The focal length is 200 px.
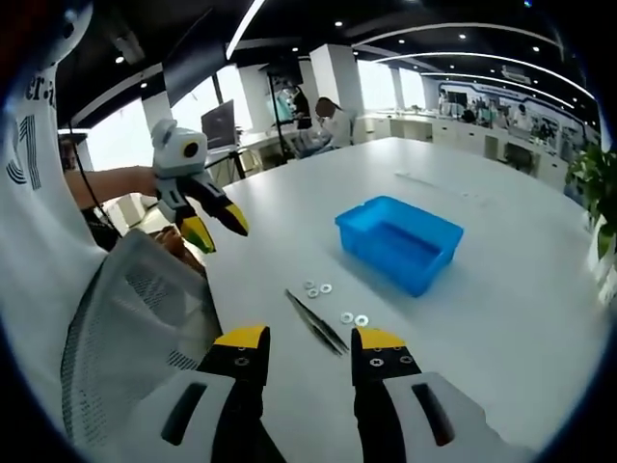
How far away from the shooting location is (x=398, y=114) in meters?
2.841

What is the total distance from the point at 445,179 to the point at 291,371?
615 millimetres

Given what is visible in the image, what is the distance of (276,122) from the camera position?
1749 mm

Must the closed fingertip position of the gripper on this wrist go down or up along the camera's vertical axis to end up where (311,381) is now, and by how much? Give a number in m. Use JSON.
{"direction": "down", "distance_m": 0.083}

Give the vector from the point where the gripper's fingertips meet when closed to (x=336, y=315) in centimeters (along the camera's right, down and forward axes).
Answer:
(2.7, 3.4, 10.4)

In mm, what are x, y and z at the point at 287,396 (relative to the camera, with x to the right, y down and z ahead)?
(-22, 158, 154)

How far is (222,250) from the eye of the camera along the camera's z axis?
38.6 cm

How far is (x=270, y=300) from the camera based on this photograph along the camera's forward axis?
0.265m

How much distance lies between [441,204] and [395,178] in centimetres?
18.3

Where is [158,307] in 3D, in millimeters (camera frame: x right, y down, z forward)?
(-211, 99, 213)

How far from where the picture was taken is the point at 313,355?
0.191 m

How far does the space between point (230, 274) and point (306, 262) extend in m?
0.129

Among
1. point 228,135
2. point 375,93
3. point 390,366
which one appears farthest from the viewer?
point 375,93

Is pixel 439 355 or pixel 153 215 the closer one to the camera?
pixel 439 355

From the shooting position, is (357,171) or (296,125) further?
(296,125)

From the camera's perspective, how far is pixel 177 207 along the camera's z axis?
20.6 centimetres

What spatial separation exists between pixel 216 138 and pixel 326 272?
892 mm

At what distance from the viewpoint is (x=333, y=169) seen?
2.266 feet

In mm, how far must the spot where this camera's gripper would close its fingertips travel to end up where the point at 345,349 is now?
94

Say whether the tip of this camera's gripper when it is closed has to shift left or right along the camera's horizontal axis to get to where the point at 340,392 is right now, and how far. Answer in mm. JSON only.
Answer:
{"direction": "right", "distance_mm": 25}

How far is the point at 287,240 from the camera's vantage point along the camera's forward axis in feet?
1.233

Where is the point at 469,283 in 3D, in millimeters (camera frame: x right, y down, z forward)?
(224, 66, 217)

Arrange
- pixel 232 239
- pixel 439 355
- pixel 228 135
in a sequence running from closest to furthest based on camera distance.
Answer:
pixel 439 355 < pixel 232 239 < pixel 228 135

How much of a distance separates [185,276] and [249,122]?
4219 mm

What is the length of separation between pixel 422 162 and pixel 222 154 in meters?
0.832

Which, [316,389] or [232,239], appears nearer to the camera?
[316,389]

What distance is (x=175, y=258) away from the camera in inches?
11.16
